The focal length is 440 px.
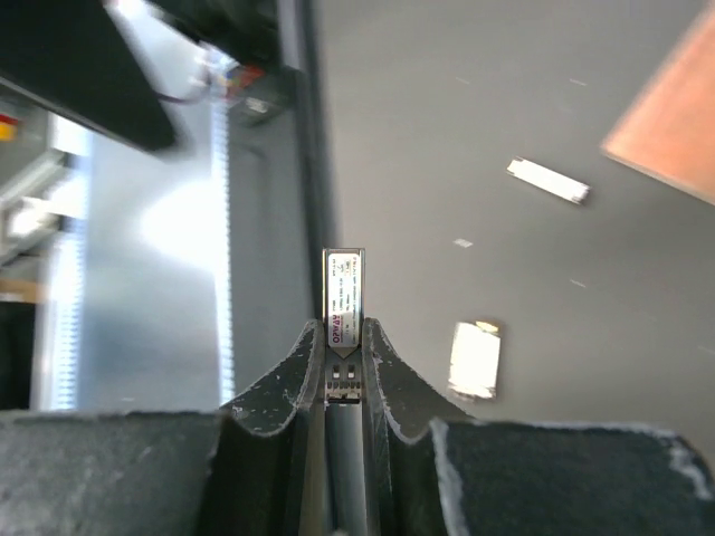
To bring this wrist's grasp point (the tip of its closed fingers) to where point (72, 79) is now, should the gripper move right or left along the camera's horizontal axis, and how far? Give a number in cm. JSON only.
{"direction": "left", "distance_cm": 8.9}

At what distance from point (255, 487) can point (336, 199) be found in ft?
1.285

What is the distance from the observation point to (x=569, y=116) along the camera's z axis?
31.6 centimetres

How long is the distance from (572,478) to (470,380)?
30.3cm

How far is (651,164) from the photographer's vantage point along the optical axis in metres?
0.273

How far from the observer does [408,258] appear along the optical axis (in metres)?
0.374

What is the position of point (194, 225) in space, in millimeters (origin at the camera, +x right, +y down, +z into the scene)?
(-204, -59, 549)

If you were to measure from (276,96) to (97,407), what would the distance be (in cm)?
49.4

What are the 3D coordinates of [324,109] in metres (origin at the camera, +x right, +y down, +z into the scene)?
(-0.034, -0.169, 0.455)

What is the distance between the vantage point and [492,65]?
35.6 cm

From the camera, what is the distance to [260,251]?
47.2 centimetres

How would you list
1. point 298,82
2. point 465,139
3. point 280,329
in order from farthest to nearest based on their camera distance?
point 298,82
point 280,329
point 465,139

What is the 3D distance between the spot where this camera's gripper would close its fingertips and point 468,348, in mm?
200

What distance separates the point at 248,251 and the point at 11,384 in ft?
2.297

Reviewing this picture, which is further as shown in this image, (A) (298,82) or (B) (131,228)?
(B) (131,228)

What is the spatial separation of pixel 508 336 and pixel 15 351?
96.4 cm

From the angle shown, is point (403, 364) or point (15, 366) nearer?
point (403, 364)

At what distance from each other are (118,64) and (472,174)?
267 millimetres

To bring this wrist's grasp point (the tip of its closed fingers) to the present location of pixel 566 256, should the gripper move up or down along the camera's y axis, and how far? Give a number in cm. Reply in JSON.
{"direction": "up", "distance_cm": 3.1}

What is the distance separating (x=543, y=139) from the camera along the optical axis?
324 mm

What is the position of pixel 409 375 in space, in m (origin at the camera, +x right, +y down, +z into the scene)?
(0.011, 0.023, 0.096)

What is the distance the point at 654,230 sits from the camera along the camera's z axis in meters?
0.276

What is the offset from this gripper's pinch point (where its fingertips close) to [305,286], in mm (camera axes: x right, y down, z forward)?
(-47, -6, 281)

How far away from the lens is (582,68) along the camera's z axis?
1.034 ft

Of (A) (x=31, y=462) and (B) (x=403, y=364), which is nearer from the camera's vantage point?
(A) (x=31, y=462)

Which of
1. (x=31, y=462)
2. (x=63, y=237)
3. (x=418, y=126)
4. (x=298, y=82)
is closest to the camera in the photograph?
(x=31, y=462)

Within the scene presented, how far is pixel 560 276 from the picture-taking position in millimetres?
304
